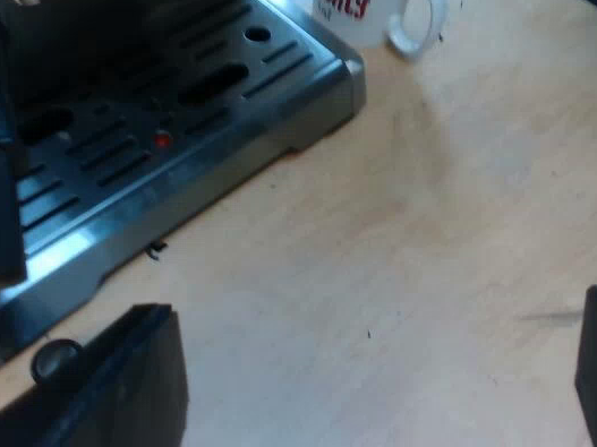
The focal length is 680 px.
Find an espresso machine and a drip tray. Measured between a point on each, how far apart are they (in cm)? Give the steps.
Espresso machine: pixel (154, 74), depth: about 45.3 cm
Drip tray: pixel (240, 84), depth: about 45.9 cm
Offset in the image plane: about 5.5 cm
Depth offset = 45.9 - 45.3 = 0.6 cm
Straight-line distance = sqrt(offset in the image plane^2 + depth offset^2) = sqrt(5.5^2 + 0.6^2) = 5.5 cm
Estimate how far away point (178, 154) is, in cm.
41.8
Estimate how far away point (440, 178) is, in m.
0.515
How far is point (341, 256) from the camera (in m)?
0.461
